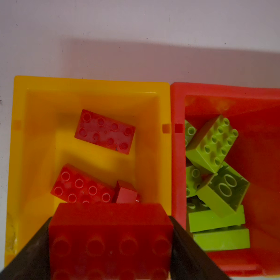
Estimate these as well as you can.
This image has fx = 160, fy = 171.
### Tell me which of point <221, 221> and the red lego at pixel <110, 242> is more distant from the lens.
Point <221, 221>, by depth.

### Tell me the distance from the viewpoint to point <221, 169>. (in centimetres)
Roughly 19.4 centimetres from the viewpoint.

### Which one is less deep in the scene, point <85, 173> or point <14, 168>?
The closer one is point <14, 168>.

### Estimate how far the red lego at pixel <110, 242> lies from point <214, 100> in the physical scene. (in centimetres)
They're about 13.5 centimetres apart.

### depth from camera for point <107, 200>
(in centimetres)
That's 16.7 centimetres.

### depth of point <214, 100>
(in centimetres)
Around 15.3 centimetres.

